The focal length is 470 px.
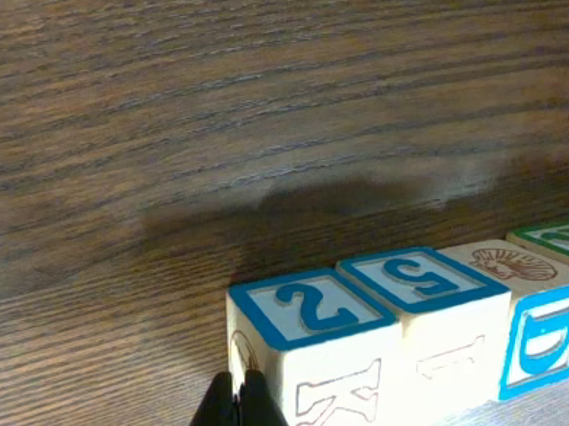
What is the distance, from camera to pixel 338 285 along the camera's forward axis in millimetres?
112

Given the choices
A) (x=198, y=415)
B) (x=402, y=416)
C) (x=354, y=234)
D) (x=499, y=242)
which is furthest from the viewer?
(x=499, y=242)

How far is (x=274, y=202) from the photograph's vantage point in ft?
0.366

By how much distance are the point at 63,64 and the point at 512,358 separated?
11.7cm

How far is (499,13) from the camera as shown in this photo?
0.126 metres

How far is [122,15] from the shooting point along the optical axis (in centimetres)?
8.7

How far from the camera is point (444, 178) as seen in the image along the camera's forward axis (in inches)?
5.23

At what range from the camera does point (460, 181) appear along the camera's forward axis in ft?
0.445

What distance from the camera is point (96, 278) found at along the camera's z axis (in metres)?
0.098

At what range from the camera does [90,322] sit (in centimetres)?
10.0

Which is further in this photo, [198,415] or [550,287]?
[550,287]

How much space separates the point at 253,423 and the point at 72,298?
0.050m

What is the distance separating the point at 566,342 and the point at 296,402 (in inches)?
3.00

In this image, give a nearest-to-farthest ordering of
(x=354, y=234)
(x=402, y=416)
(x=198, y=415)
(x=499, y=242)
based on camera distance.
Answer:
(x=198, y=415), (x=402, y=416), (x=354, y=234), (x=499, y=242)

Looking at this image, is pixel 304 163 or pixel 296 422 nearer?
pixel 296 422

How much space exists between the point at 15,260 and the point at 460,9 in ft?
0.384

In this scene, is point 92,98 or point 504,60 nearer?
point 92,98

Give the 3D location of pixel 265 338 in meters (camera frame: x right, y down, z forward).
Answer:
(-0.004, 0.024, 0.089)

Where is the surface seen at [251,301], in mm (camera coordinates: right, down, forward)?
(-8, 20, 104)

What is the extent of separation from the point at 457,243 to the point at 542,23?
0.063m

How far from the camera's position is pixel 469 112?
130mm

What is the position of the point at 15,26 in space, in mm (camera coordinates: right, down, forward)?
(-48, -33, 80)

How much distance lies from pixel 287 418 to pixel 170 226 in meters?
0.046
